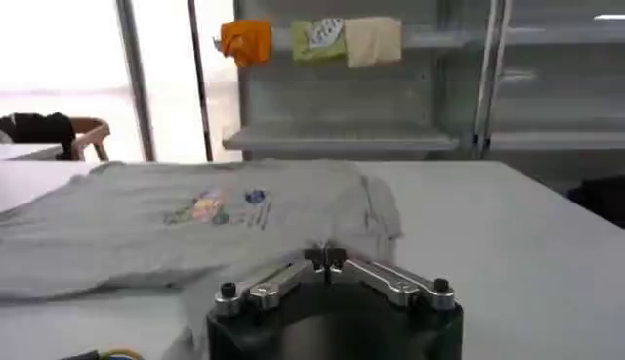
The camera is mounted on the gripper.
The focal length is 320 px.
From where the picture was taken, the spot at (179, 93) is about 1.8 m away.
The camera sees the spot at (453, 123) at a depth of 1.3 m.
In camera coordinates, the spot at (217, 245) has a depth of 0.4 m.
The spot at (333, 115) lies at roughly 1.6 m from the camera.
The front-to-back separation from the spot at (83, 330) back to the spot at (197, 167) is 0.4 m.
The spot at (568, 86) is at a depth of 1.4 m.
